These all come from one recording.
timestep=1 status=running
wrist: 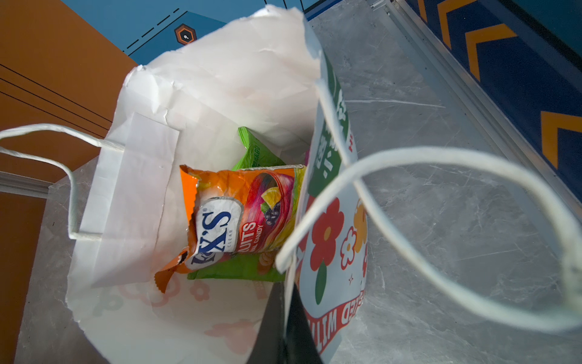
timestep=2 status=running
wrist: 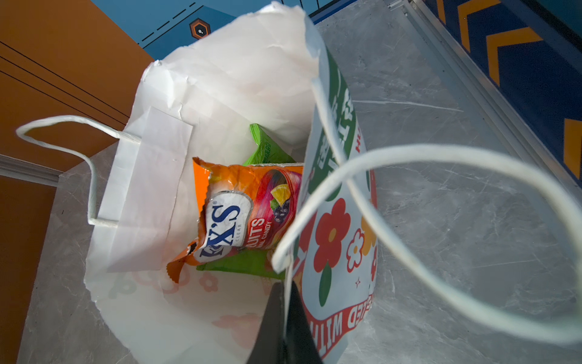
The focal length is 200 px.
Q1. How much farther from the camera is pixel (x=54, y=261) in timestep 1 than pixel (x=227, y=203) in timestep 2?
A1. 43.2 cm

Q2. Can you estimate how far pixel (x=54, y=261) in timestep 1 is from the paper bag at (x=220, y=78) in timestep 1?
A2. About 79.6 cm

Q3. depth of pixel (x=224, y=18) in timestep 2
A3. About 45.0 cm

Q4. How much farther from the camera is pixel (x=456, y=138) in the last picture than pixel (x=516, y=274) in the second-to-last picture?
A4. 6.7 cm

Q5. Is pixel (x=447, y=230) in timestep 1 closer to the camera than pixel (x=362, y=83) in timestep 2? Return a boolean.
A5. True

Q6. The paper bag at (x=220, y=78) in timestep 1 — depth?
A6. About 15.1 cm

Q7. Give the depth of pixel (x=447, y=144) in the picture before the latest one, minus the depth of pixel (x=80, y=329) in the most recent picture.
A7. -16.0 cm

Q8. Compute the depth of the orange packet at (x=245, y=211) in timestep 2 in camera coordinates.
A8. About 14.8 cm

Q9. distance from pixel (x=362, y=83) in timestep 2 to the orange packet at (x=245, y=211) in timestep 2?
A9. About 36.0 cm

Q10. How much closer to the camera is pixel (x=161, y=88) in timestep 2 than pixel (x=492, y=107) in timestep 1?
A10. 15.6 cm

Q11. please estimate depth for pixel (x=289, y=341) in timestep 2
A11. About 6.4 cm

